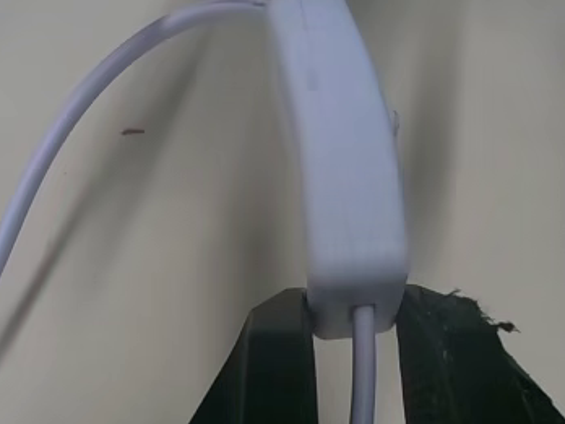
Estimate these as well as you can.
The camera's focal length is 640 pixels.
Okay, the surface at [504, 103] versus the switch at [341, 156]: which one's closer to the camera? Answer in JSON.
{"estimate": "switch at [341, 156]"}
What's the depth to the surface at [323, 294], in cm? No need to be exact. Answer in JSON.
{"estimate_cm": 9}
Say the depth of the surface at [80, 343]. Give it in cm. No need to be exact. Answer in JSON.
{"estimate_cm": 16}
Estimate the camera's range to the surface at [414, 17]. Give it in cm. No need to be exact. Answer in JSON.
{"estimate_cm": 24}
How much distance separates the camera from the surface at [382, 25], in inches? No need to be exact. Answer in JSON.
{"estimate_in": 9}
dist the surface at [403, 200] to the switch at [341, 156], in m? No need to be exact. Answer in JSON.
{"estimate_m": 0.01}
